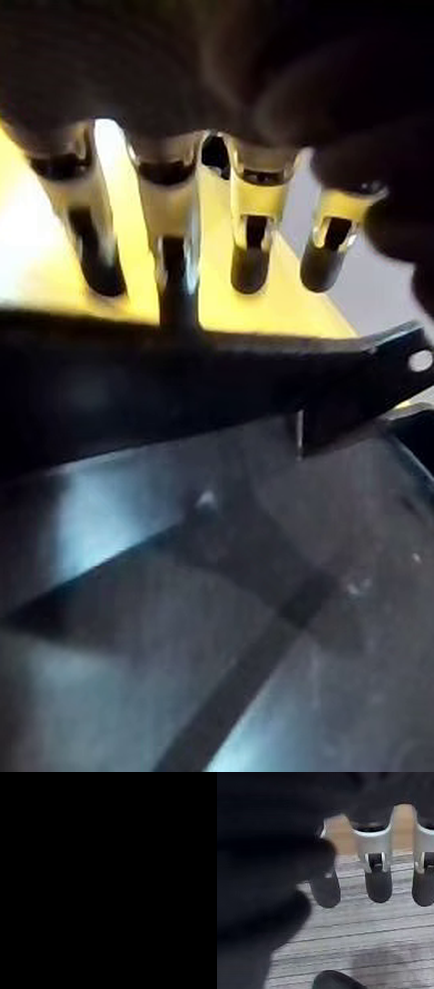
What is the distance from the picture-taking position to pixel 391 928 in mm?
623

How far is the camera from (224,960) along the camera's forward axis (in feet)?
0.21

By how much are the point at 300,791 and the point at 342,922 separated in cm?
59.4

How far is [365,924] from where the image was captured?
0.64 metres

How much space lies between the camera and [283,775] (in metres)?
0.06

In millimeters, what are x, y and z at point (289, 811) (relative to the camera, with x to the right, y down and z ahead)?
(-6, -11, 64)

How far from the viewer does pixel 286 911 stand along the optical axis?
72mm

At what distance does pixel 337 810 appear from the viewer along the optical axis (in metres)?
0.08

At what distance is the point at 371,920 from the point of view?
638mm

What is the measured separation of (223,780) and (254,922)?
24 millimetres

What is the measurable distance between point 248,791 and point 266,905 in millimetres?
20

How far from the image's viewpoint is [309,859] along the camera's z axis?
7.2 cm

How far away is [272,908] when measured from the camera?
69mm

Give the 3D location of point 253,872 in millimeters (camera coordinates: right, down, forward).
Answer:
(-12, -1, 63)

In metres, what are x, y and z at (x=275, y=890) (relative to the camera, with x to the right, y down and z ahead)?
(-0.009, 0.002, 0.067)
